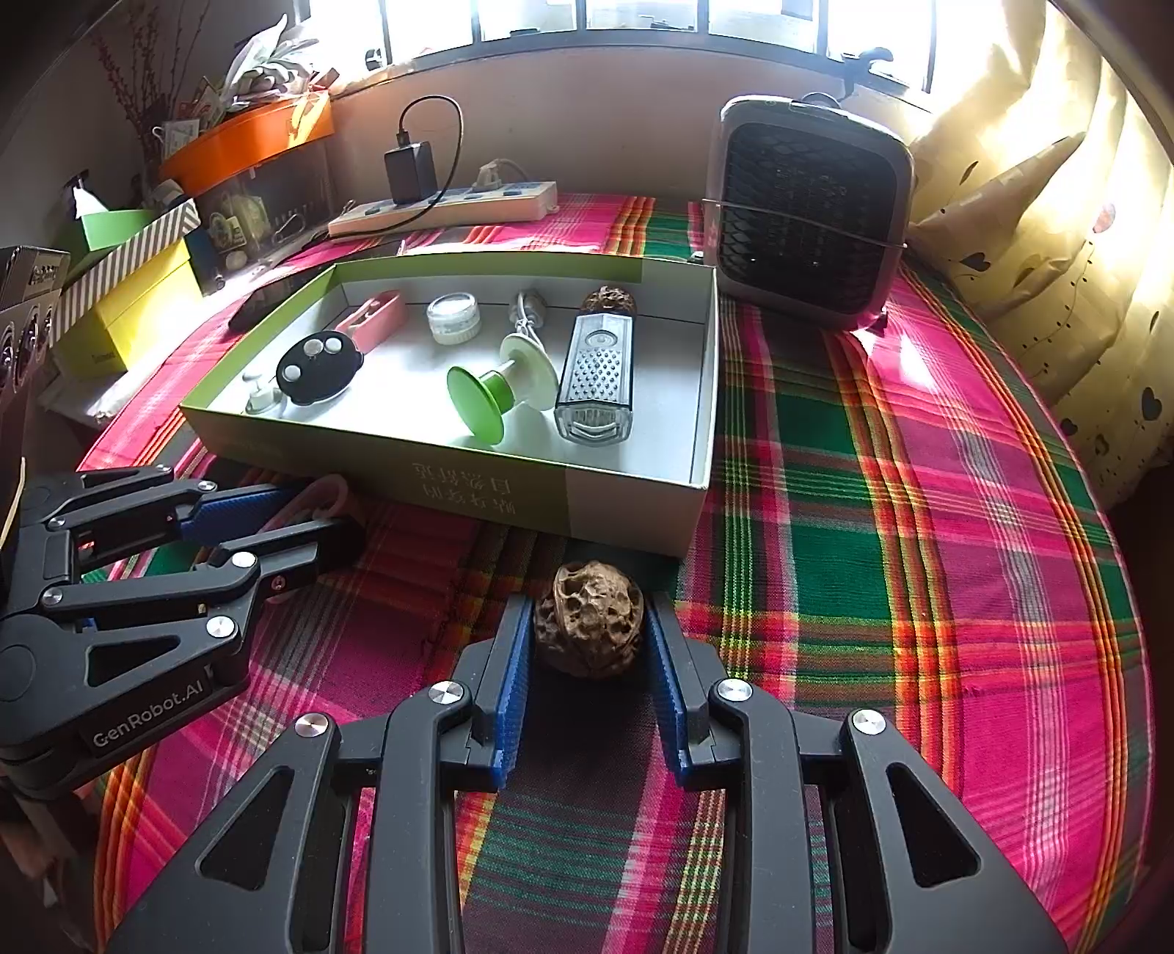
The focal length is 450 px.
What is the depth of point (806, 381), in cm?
19.9
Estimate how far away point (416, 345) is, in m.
0.22
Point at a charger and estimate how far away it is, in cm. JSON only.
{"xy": [412, 174], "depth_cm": 35.7}
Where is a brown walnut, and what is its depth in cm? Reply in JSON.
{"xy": [589, 624], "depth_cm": 10.0}
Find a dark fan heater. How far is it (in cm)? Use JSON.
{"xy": [811, 213], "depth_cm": 18.2}
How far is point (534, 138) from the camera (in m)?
0.43
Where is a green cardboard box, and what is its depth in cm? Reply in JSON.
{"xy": [470, 485], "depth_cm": 13.5}
